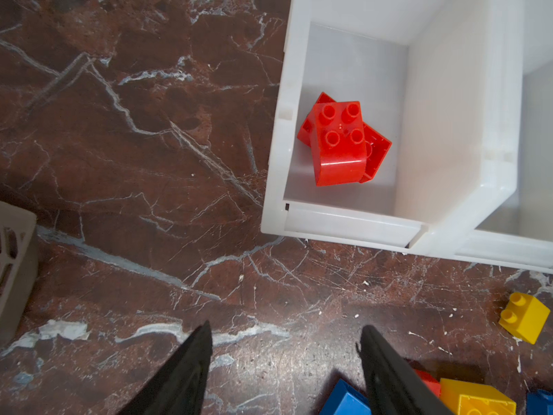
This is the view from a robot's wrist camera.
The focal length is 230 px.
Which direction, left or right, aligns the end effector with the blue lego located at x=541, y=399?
Right
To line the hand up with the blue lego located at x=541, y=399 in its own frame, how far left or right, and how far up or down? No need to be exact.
Right 22 cm / down 14 cm
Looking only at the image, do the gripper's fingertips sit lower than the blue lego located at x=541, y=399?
No
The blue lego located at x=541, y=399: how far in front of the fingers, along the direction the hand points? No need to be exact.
4 cm
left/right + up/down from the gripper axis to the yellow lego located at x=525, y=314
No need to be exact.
Right 20 cm / down 7 cm
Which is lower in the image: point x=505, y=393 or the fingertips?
Point x=505, y=393
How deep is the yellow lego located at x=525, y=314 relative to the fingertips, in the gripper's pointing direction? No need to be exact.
7 cm
